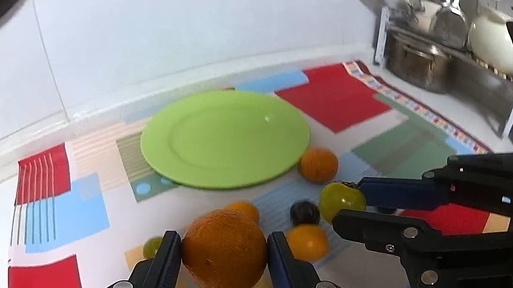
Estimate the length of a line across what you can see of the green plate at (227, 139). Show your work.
Physical size ≈ 21.4 cm
Edges: (140, 139), (309, 139)
Apparent size = 309 - 140 = 169 px
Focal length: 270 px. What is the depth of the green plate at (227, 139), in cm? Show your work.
Depth = focal length × physical size / apparent size = 270 × 21.4 / 169 = 34.2 cm
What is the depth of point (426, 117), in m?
0.391
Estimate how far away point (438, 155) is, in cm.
30.8
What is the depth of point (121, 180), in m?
0.307
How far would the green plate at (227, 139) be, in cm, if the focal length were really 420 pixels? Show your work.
Depth = focal length × physical size / apparent size = 420 × 21.4 / 169 = 53.2 cm
